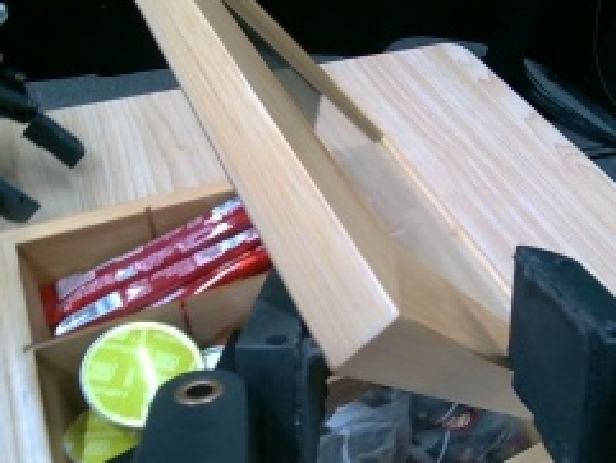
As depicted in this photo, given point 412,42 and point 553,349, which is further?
point 412,42

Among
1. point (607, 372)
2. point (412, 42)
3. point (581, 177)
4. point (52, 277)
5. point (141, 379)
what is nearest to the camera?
point (607, 372)

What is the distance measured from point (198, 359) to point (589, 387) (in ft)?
0.748

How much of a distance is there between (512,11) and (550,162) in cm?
114.3

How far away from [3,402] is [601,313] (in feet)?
1.107

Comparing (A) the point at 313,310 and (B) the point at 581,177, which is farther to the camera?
(B) the point at 581,177

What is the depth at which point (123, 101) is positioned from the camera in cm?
52.3

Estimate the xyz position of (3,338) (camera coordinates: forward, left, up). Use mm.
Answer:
(267, 137, -49)

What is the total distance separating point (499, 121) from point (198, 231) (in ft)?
1.103

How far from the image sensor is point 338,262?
0.254 feet

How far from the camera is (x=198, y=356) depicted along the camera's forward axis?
275 millimetres

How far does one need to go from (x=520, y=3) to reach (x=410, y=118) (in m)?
1.120

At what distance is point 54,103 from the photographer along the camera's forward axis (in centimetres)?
135.8

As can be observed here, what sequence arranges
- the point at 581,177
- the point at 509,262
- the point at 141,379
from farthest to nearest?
the point at 581,177, the point at 509,262, the point at 141,379

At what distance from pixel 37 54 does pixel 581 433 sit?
4.781 ft

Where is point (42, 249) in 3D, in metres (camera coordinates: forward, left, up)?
(0.315, 0.141, -0.010)

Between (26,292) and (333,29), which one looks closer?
(26,292)

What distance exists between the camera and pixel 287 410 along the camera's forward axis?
74 millimetres

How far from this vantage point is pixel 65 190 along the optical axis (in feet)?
1.452

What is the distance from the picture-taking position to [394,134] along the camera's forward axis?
0.506 m

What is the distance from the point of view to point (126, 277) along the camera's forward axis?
12.51 inches

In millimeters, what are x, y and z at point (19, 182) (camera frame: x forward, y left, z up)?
(446, 216, 36)

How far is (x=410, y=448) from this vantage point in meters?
0.236
